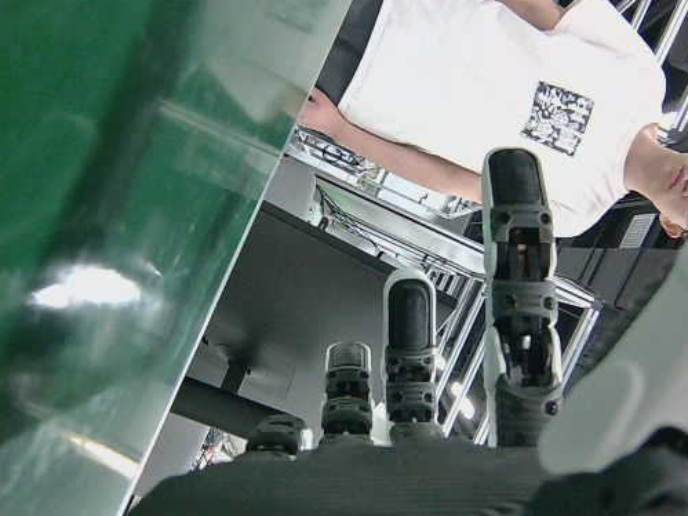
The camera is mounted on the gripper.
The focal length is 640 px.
* **the surface at (421, 348) camera range (centimetres):** 22.0
* **depth to the surface at (262, 73) (centimetres):** 16.7
* **the surface at (225, 181) distance from the surface at (421, 348) (centimetres):** 8.8
* **the surface at (126, 148) distance from the surface at (432, 37) (centimetres):** 128.9
* **the surface at (126, 148) z-depth (centimetres):** 10.1
* **viewer distance to the surface at (403, 79) (centimetres):** 132.0
